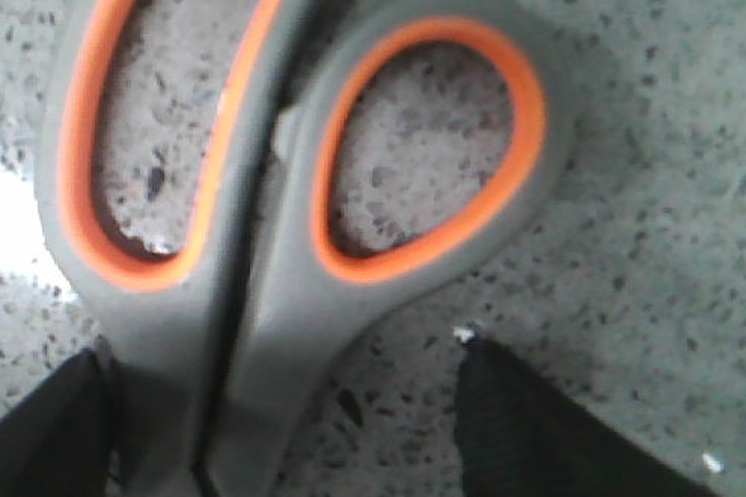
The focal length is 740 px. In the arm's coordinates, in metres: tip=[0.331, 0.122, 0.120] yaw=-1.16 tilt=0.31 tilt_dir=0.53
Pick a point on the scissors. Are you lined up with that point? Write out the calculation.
Scissors: at (225, 335)
Spot straight below the gripper: (293, 403)
Error right in the picture ≈ -0.010 m
Error up in the picture ≈ 0.011 m
Picture right, in the arm's axes = (cos(yaw), sin(yaw)) = (cos(-1.16), sin(-1.16)) = (0.399, -0.917)
Picture up, in the arm's axes = (-sin(yaw), cos(yaw)) = (0.917, 0.399)
Move = error right × picture right + error up × picture up = -0.010 × (0.399, -0.917) + 0.011 × (0.917, 0.399) = (0.006, 0.014) m
New position = tip + move = (0.331, 0.122) + (0.006, 0.014) = (0.337, 0.136) m
Length of the move = √(0.006² + 0.014²) = 0.015 m
Lined up (within 0.02 m)? 0.015 < 0.02, so yes
